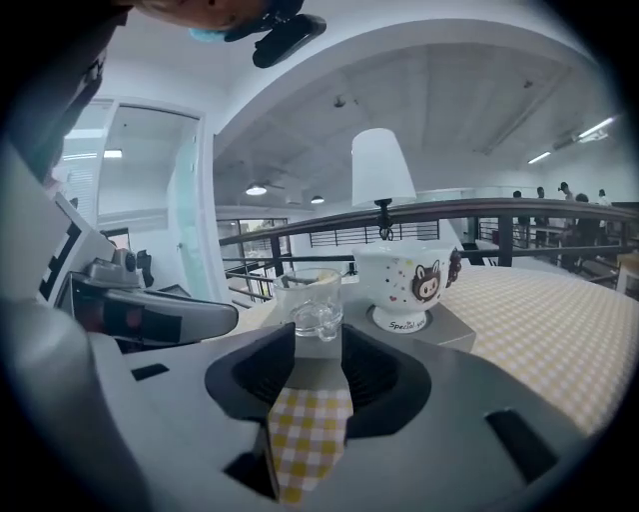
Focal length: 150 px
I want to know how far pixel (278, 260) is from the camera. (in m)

1.043

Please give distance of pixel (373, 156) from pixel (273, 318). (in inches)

16.1

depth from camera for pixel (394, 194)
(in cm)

28.8

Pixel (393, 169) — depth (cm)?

28.6

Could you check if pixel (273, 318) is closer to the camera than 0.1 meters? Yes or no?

No

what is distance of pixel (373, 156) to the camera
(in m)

0.301

